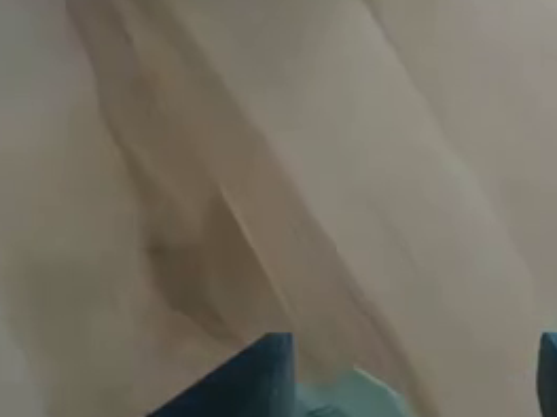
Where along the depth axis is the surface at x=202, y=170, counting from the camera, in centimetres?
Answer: 13.5cm
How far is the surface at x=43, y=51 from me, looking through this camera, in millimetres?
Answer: 143mm
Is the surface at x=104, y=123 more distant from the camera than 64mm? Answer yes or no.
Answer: yes
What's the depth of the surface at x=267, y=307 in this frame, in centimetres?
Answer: 12.6cm
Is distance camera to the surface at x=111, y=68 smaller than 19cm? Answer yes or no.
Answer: yes
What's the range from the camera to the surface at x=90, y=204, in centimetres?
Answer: 13.3cm
